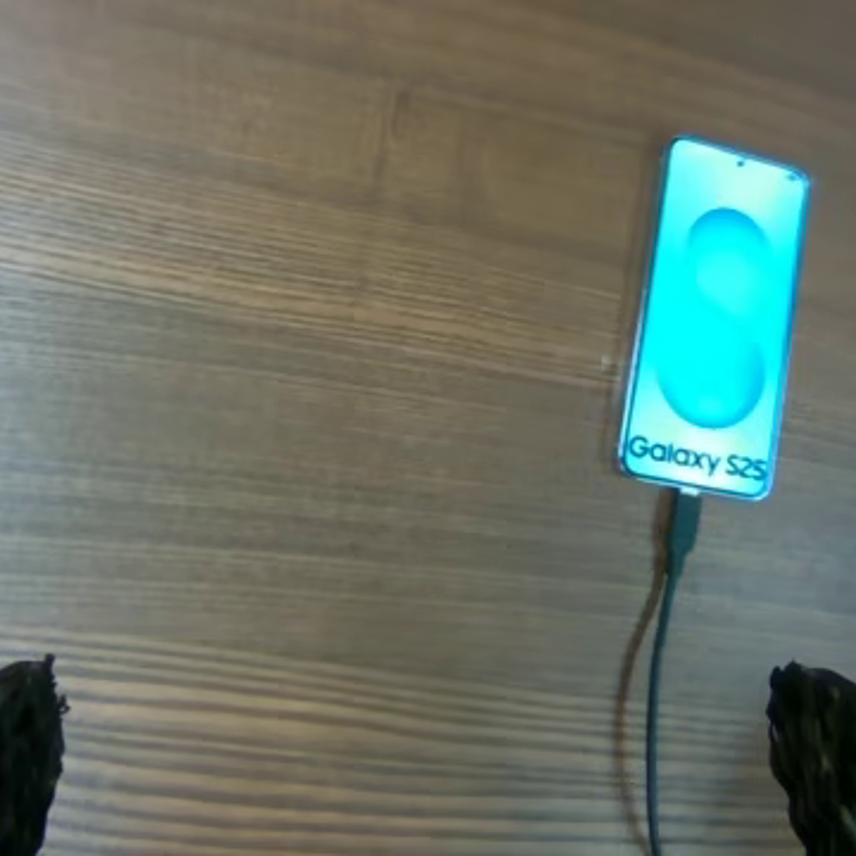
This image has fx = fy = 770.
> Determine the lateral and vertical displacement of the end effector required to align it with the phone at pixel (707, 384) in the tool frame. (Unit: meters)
0.115 m to the right, 0.052 m down.
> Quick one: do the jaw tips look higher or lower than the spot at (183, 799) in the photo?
Higher.
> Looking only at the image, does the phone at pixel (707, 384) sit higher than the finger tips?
Yes.
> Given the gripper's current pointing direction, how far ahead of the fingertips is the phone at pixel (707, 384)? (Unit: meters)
0.227 m.
